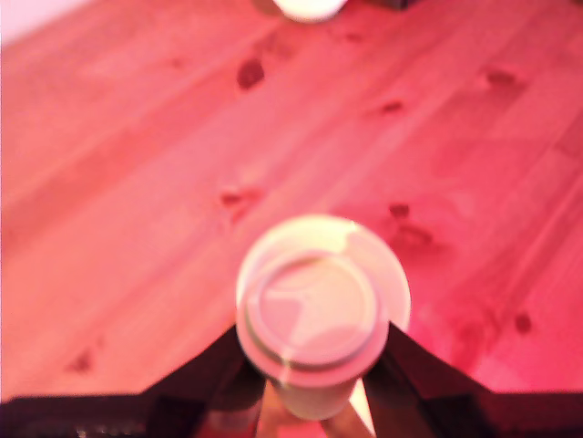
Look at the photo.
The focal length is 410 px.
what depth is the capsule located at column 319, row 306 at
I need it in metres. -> About 0.096 meters.
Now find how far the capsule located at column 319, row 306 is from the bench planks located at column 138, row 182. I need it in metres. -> About 0.265 meters.
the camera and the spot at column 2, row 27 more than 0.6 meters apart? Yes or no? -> No.
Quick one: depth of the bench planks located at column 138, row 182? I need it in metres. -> About 0.324 meters.
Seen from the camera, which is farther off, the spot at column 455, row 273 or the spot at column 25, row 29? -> The spot at column 25, row 29.
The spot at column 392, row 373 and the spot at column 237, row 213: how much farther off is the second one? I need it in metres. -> About 0.220 meters.
